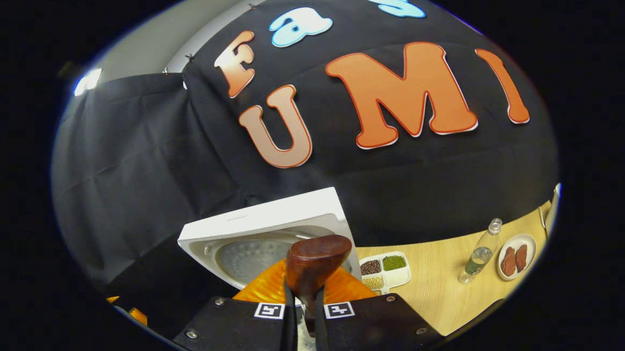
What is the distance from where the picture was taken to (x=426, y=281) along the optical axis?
301 millimetres

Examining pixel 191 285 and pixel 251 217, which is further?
pixel 191 285

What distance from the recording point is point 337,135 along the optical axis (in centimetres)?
48.1

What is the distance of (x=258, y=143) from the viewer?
630mm

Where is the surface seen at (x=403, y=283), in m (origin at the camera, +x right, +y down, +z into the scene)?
(0.254, 0.329, 0.327)

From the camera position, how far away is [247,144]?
66.6 cm

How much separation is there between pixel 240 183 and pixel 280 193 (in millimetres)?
238

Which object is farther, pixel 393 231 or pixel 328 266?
pixel 393 231

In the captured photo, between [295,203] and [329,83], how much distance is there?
16.44 inches

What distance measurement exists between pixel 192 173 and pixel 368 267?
2.678ft

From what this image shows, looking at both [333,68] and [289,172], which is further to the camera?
[289,172]

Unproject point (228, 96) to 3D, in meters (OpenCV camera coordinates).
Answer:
(-0.351, -0.386, 0.593)

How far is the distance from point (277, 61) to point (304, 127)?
0.28m

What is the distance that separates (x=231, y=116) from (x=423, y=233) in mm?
914

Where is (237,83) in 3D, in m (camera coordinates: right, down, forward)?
(-0.284, -0.412, 0.535)

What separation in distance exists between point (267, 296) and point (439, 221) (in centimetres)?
58.9

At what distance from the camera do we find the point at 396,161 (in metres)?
0.44

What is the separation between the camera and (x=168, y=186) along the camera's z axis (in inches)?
23.55

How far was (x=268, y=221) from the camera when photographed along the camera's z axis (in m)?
0.15

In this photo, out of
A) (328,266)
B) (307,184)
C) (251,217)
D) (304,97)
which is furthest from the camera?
(307,184)

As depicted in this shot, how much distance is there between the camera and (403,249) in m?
0.47

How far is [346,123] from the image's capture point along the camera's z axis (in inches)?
17.90

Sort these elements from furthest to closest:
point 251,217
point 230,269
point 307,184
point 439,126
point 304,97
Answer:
point 307,184
point 304,97
point 439,126
point 230,269
point 251,217
